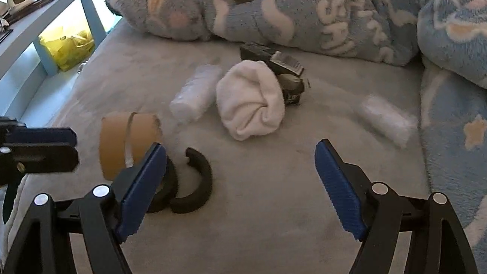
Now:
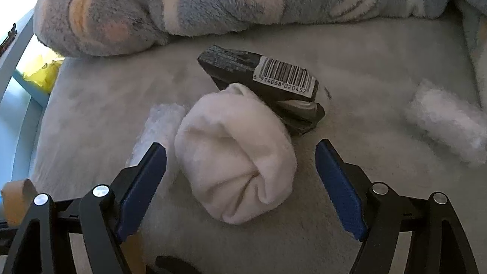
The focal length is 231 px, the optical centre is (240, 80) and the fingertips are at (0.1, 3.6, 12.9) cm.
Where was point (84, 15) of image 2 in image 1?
[160, 1]
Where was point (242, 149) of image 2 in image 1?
[260, 89]
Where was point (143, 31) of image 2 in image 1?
[196, 26]
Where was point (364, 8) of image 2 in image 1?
[346, 47]
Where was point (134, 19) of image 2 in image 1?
[193, 16]
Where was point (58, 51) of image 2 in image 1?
[124, 20]
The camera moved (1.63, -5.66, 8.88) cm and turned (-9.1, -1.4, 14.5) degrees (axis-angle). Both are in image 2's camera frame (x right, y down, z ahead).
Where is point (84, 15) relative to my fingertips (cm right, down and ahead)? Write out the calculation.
Match in image 1: (160, 1)
Lens distortion: too large to triangulate
Depth by eye ≈ 16.4 cm
Right of the camera ≈ -13.8 cm
Down from the camera ≈ -5.7 cm
From the fingertips = (right, down, depth) - fingertips = (-13.8, -5.7, 16.4) - (0.1, 3.6, 12.9) = (-13.9, -9.3, 3.5) cm
Between the fingers? no
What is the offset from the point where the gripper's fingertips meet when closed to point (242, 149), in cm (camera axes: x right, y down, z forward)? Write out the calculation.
Match in image 1: (260, 89)
Lens distortion: small
Without the rotation = (260, 89) rotated by (9.1, 1.4, -14.5) degrees = (263, 46)
Parallax in y = 46 - 149 = -103 px
Pixels from centre = 46 - 80 = -34 px
Depth = (focal length * move down - pixels from centre * move ahead) / parallax = (231 * (-5.66) - (-34) * 8.88) / (-103) = (-1307.46 - (-301.92)) / (-103) = -1005.54 / (-103) = 9.8 cm
Right of the camera = (x - centre x) * depth / focal length = (242 - 240) * 9.8 / 231 = 0.1 cm
Down from the camera = (y - centre y) * depth / focal length = (149 - 80) * 9.8 / 231 = 2.9 cm
From the fingertips = (right, down, depth) - fingertips = (0.1, 2.9, 9.8) - (0.1, 3.6, 12.9) = (0.0, -0.7, -3.1) cm
Between the fingers? maybe
